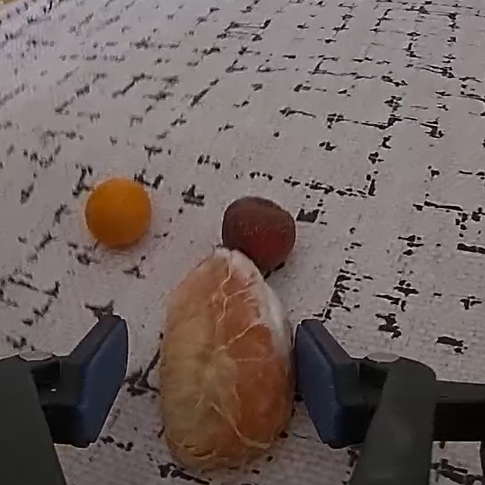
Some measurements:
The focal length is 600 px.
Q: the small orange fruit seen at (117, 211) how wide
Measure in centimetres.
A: I'd estimate 2.4 centimetres.
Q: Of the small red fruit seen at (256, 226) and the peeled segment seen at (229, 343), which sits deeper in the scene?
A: My answer is the small red fruit.
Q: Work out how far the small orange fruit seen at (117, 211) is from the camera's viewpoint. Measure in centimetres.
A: Depth: 21.1 centimetres.
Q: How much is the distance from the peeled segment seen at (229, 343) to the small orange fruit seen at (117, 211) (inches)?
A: Roughly 3.8 inches.
